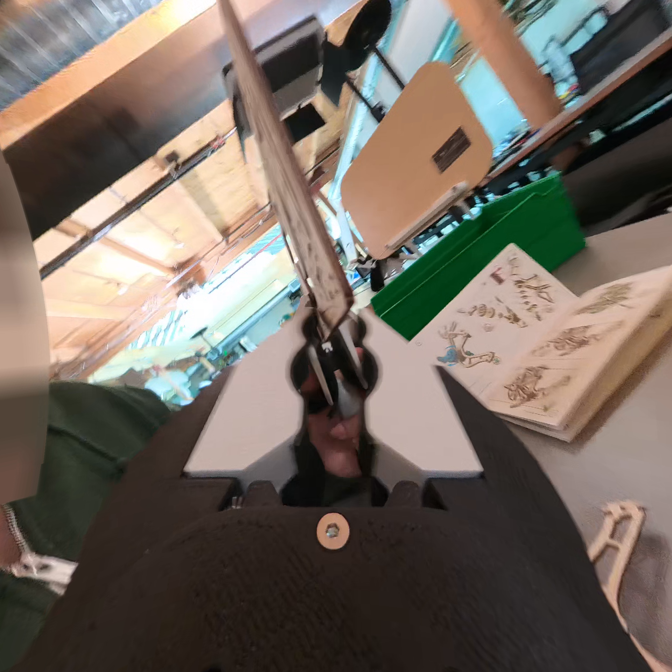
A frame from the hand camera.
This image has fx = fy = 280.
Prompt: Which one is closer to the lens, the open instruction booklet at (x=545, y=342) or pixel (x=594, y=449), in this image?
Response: Pixel (x=594, y=449)

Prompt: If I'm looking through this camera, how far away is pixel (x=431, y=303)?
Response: 389 millimeters

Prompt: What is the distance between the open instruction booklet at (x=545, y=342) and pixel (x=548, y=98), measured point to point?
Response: 2983 millimeters

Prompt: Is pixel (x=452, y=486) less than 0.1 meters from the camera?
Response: Yes

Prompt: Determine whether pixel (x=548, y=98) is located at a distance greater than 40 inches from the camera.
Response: Yes

